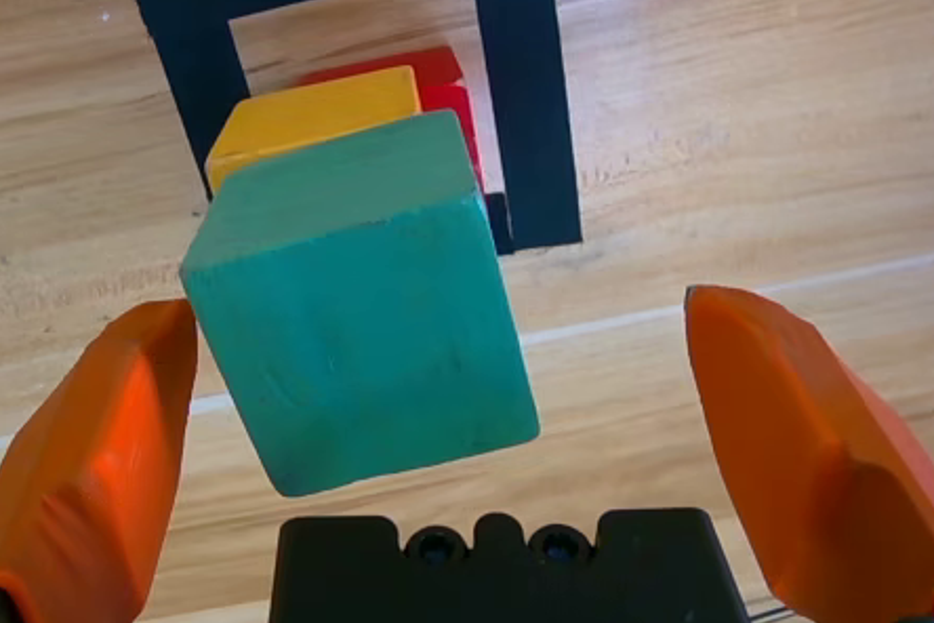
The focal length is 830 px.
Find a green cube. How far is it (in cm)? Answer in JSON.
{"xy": [339, 270], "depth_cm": 10.7}
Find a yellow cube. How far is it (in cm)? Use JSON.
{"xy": [270, 125], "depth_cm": 15.7}
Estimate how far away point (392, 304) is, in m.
0.11
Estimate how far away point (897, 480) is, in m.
0.09
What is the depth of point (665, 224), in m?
0.24
